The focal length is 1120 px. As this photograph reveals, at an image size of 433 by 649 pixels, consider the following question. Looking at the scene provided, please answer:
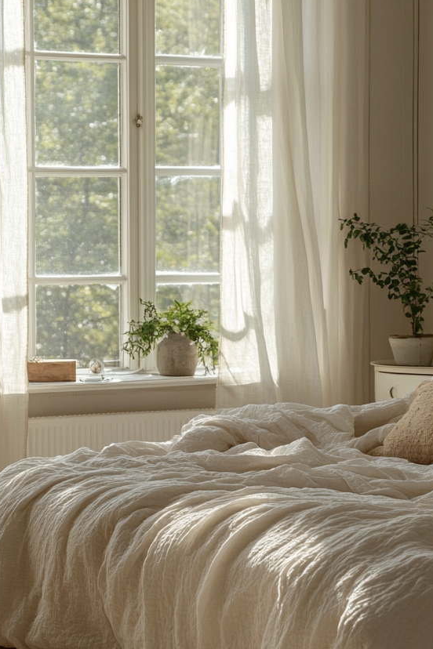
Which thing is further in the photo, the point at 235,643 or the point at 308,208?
the point at 308,208

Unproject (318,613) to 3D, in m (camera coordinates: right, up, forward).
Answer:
(0.19, -0.53, 2.07)

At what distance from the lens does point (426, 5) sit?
500cm

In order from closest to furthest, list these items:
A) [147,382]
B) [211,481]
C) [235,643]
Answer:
[235,643] < [211,481] < [147,382]

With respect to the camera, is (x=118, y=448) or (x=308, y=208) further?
(x=308, y=208)

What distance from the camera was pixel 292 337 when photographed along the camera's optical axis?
15.4 ft

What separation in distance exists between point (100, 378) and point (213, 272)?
735mm

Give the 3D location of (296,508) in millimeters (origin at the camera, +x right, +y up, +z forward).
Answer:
(171, -392, 2400)

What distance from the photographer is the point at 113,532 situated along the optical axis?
266cm

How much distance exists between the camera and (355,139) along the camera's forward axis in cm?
484

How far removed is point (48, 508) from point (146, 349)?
6.31 feet

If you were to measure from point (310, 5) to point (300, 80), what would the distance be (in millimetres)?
344

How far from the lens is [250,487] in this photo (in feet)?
8.80

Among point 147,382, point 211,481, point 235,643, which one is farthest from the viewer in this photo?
point 147,382

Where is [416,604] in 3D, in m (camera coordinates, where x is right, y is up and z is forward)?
(0.35, -0.49, 1.98)

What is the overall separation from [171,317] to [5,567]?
2037 millimetres

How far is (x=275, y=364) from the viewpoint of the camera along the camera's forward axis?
15.5 ft

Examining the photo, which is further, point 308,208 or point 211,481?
point 308,208

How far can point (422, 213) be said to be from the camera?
5.05 meters

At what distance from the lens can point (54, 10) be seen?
4712 millimetres

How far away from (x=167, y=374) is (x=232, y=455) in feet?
5.62

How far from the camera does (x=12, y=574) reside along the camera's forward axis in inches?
114

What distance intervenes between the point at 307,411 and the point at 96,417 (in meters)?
1.23
